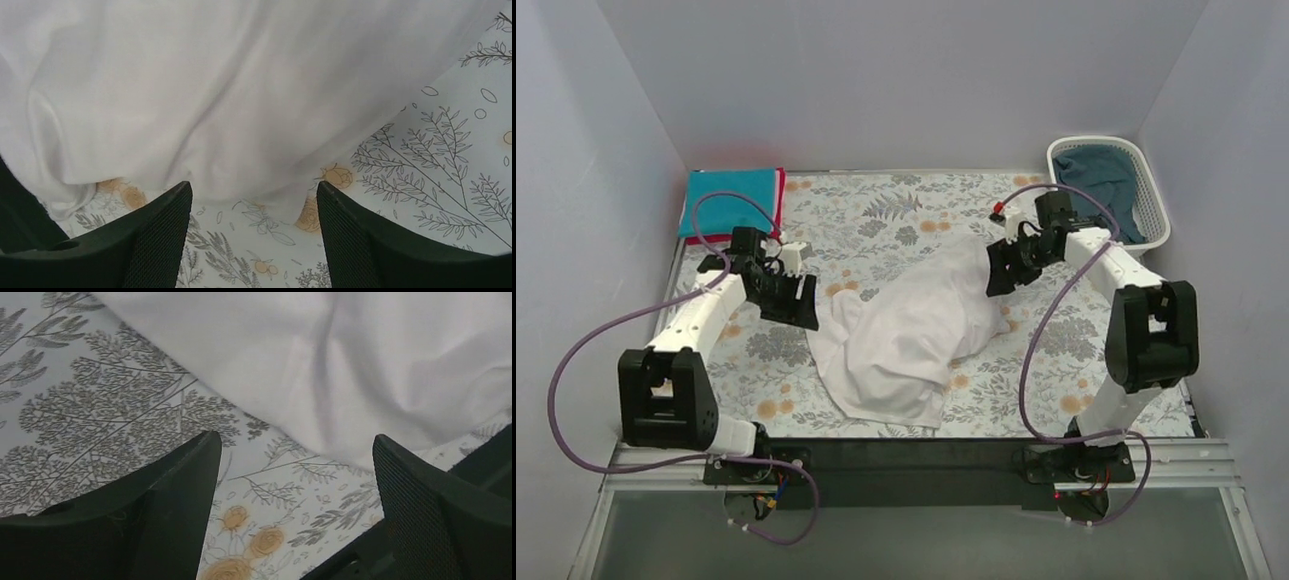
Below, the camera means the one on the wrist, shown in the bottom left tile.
Checking alignment with the white t-shirt at pixel x=381, y=306: does the arm go left or right?
Answer:
right
With 25 centimetres more along my pointing direction, would I still be short of the white t-shirt at pixel x=381, y=306?
Answer:
No.
